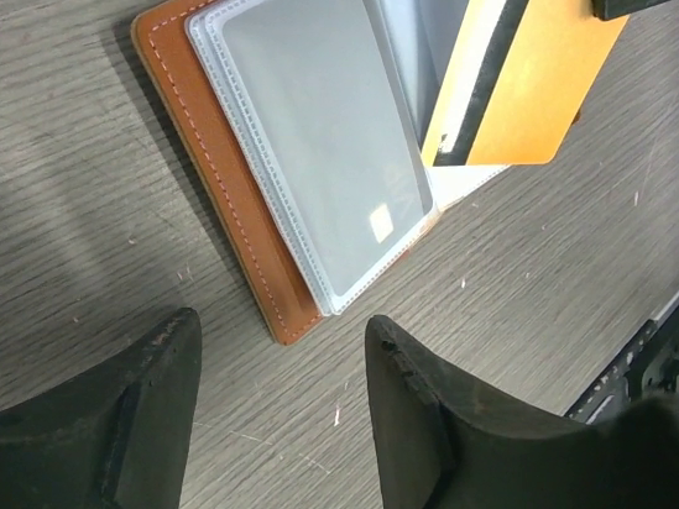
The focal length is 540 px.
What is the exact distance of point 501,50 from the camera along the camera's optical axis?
161 millimetres

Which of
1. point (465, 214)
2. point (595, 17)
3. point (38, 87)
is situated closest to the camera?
point (38, 87)

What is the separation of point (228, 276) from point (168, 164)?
0.037 meters

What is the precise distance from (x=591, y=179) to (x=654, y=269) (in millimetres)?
121

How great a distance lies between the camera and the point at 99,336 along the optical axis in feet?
0.431

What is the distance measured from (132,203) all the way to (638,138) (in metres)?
0.287

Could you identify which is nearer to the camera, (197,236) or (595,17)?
(197,236)

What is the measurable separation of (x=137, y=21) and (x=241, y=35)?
0.025 metres

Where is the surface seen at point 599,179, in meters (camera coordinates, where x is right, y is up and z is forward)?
(0.134, 0.039, 0.291)

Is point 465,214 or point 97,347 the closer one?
point 97,347

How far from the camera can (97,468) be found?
0.065m

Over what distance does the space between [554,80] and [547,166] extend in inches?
3.40

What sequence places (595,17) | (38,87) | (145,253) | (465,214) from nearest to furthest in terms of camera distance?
(38,87) → (145,253) → (595,17) → (465,214)

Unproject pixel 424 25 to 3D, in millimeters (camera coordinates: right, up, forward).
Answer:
(26, 72, 170)

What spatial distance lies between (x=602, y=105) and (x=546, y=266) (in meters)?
0.085

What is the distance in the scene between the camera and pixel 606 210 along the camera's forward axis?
304mm

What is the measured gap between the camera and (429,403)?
82 mm

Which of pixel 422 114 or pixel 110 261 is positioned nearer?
pixel 110 261

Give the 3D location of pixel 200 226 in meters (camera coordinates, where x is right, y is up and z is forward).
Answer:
(-0.038, 0.008, 0.145)

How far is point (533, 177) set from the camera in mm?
249

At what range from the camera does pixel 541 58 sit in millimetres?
167

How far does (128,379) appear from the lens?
0.089 metres

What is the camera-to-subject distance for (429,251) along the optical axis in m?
0.211
